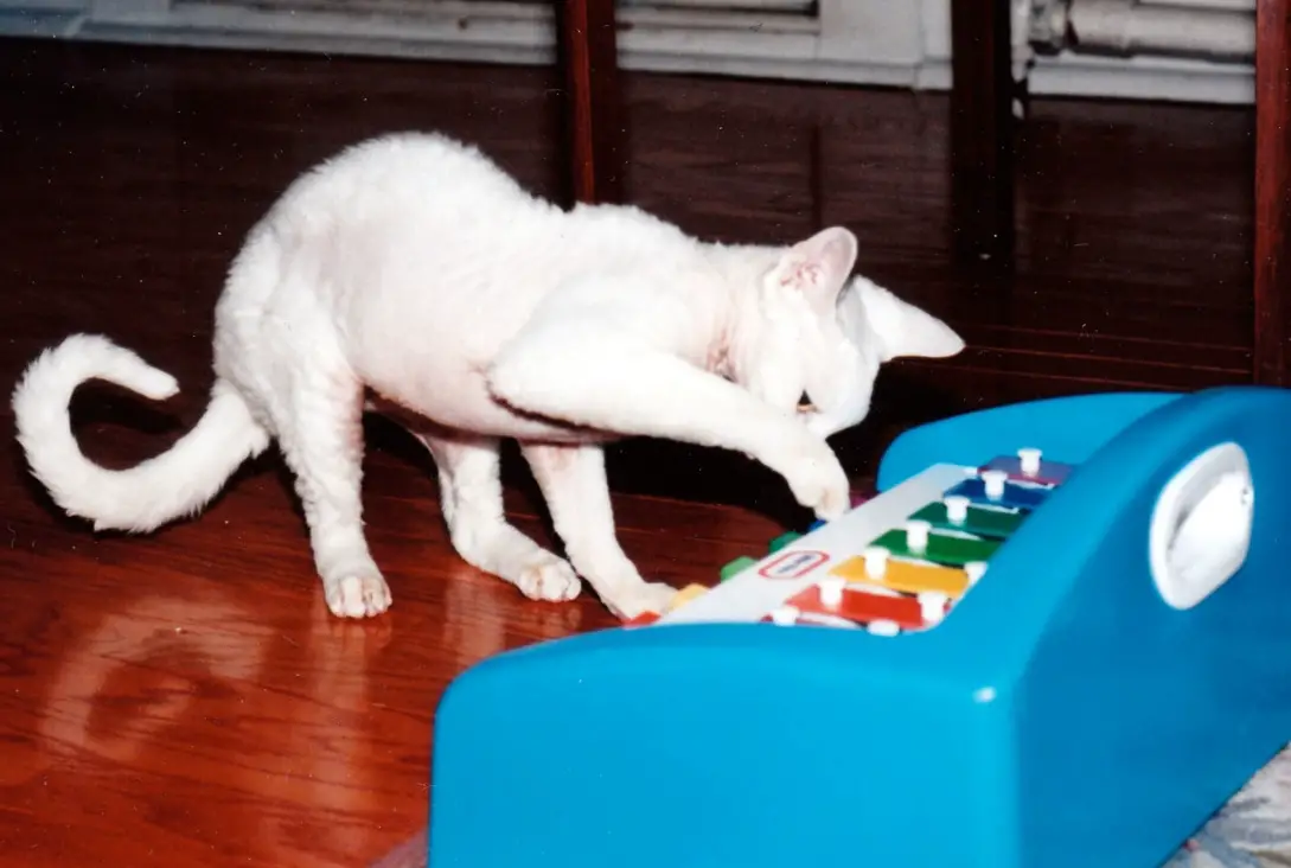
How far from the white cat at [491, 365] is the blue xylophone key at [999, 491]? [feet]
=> 1.1 feet
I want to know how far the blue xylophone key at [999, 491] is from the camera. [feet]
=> 5.5 feet
